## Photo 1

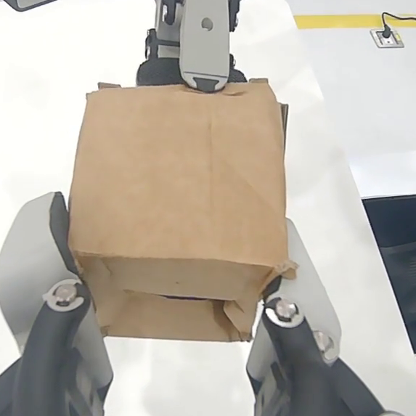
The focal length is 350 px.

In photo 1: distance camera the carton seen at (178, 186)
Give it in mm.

Approx. 110 millimeters

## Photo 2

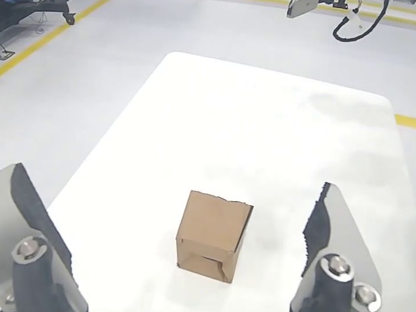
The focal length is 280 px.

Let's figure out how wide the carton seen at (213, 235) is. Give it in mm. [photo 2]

Approx. 75 millimeters

